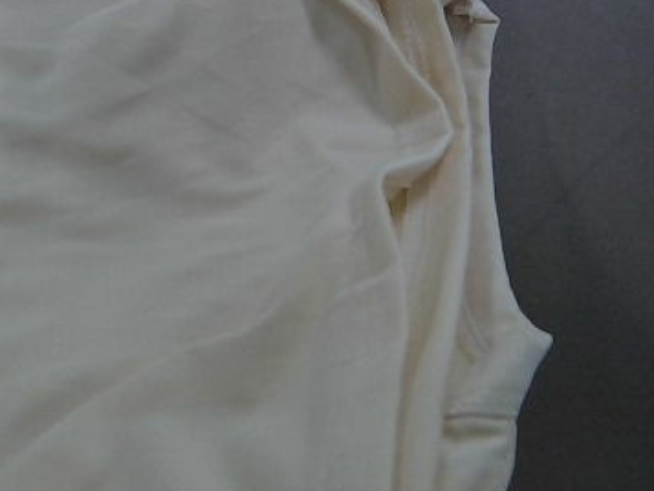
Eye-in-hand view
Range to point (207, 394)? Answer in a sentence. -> It's about 25.3 centimeters away.
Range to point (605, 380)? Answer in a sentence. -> It's about 26.7 centimeters away.
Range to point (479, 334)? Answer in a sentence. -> It's about 24.0 centimeters away.
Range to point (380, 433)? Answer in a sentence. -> It's about 22.8 centimeters away.
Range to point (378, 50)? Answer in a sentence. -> It's about 27.3 centimeters away.
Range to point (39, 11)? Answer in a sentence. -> It's about 30.0 centimeters away.
